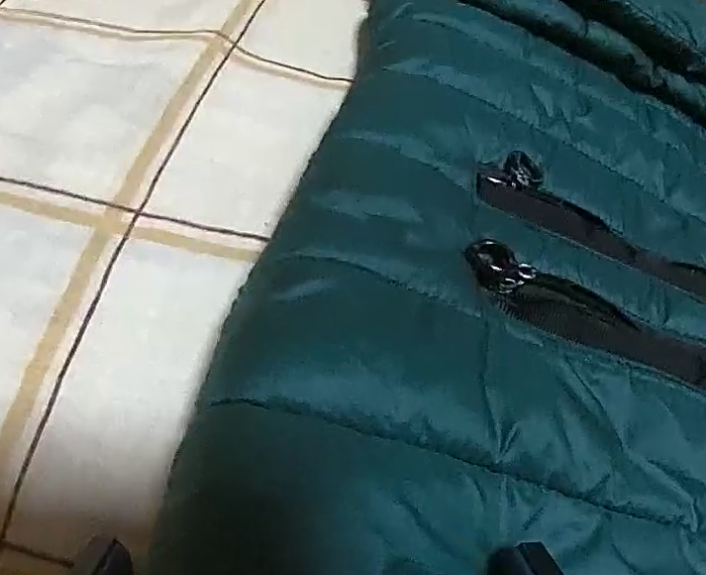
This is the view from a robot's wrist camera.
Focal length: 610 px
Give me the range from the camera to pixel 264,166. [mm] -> about 194 millimetres
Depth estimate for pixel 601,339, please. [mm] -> about 158 millimetres
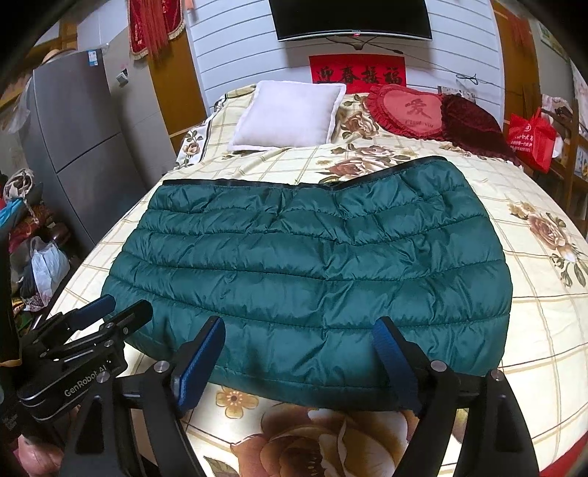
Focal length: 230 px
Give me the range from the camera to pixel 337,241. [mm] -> about 218 millimetres
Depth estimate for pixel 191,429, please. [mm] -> about 174 millimetres
